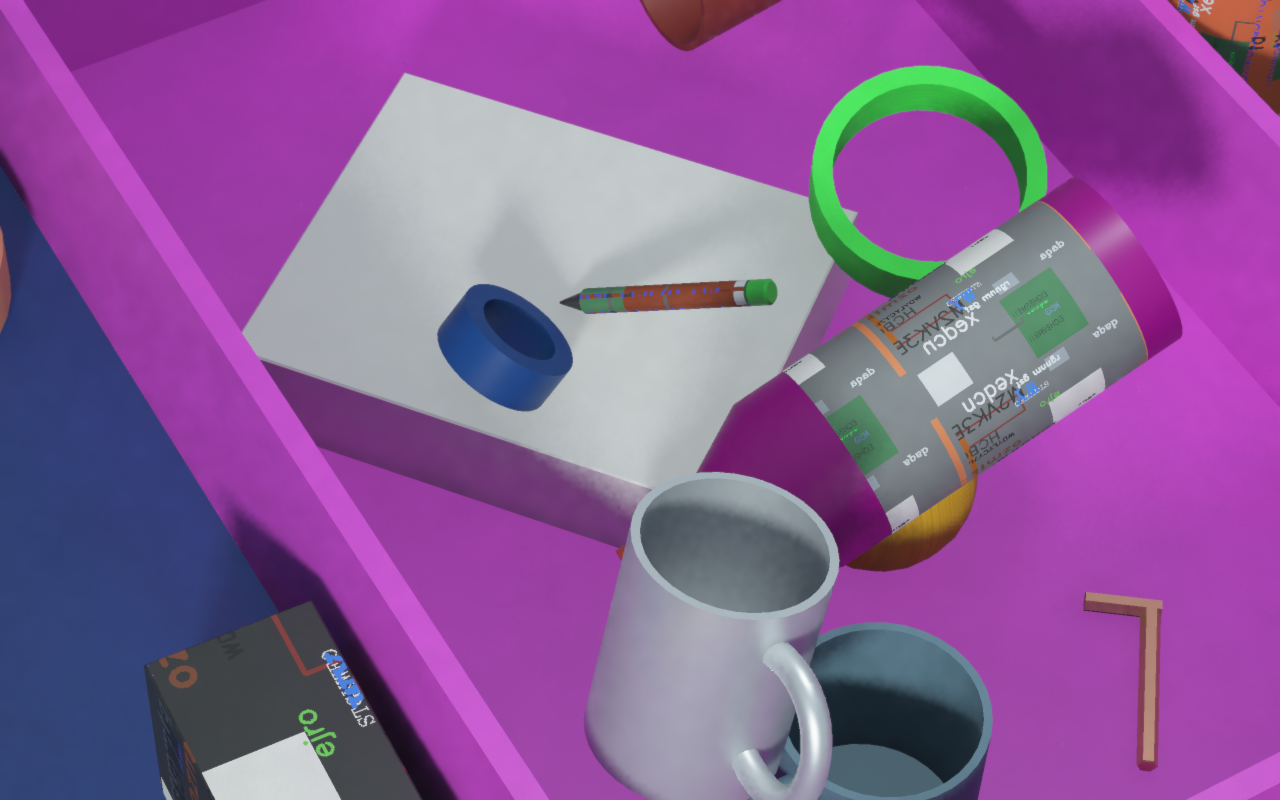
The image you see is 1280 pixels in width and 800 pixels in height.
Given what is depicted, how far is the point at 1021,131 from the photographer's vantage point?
4.233 feet

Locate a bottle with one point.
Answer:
(955,370)

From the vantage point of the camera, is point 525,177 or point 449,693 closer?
point 449,693

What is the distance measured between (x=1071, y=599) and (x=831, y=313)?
6.32 inches

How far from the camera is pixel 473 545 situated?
4.119ft

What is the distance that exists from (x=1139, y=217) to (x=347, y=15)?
0.35 meters

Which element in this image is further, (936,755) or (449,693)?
(936,755)

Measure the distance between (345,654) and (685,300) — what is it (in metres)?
0.19

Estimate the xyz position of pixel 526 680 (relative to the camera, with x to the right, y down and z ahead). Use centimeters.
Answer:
(-4.2, 10.3, 121.7)

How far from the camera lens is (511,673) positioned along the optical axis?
47.98 inches

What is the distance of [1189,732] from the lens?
1212 mm

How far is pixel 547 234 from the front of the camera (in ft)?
4.26

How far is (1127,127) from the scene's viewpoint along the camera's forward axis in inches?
52.50

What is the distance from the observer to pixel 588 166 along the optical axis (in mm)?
1323

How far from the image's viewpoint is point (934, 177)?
138.5cm

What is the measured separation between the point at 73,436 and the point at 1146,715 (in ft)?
1.40

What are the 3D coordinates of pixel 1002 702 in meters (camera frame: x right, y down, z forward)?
(0.134, 0.112, 1.218)

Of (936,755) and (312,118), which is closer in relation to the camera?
(936,755)

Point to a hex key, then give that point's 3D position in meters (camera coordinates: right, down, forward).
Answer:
(1146, 666), at (0.188, 0.099, 1.222)
